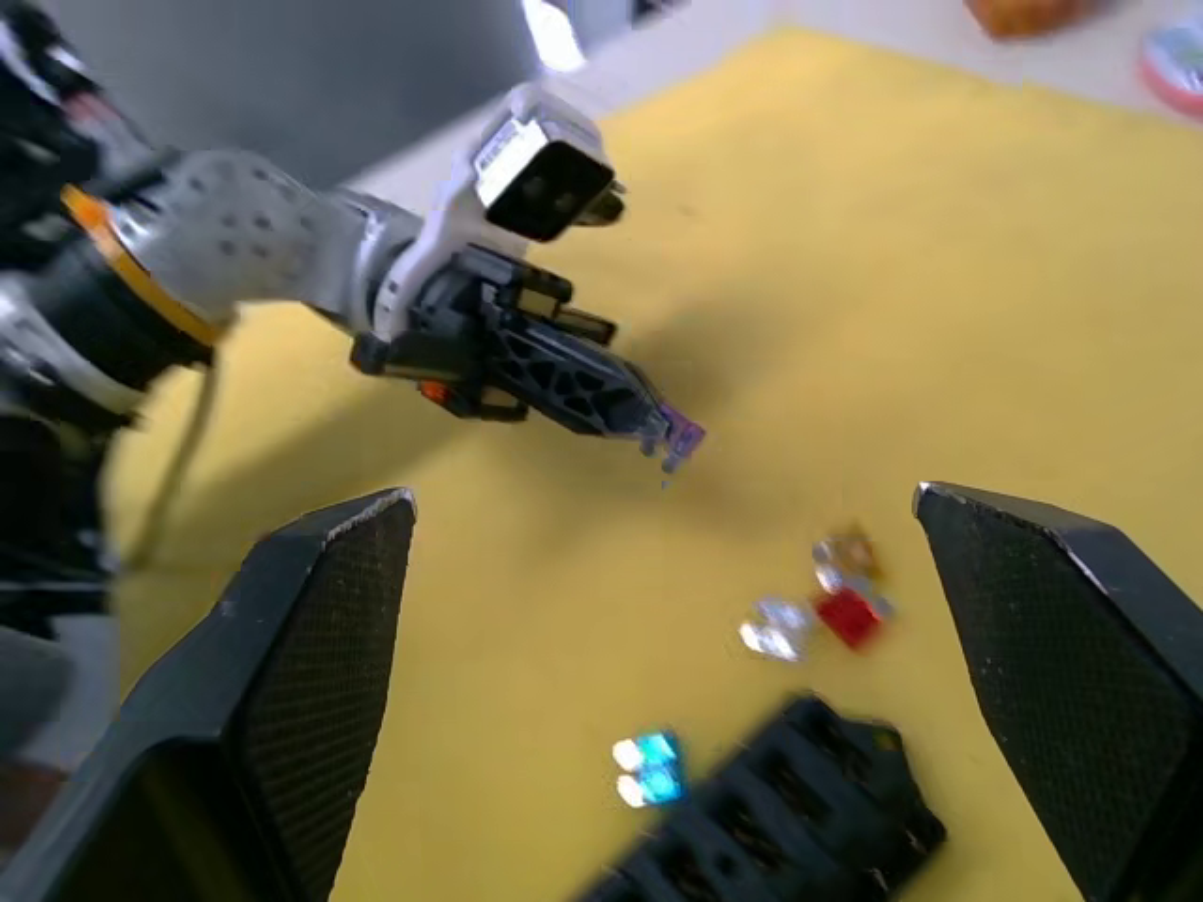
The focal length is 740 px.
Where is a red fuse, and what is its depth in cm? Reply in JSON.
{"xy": [846, 615], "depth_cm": 23.5}
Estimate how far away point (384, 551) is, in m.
0.092
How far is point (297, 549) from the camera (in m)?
0.072
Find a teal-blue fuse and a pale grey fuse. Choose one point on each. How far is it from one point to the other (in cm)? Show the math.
Teal-blue fuse: pixel (643, 762), depth ≈ 22.5 cm
Pale grey fuse: pixel (775, 630), depth ≈ 24.1 cm
Offset across the image ≈ 5.7 cm
Depth offset = 24.1 - 22.5 = 1.6 cm
Total distance = √(offset across the image² + depth offset²) = √(5.7² + 1.6²) = 5.9 cm
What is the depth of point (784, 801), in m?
0.186
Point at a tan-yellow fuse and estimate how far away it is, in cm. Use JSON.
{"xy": [850, 555], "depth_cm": 24.8}
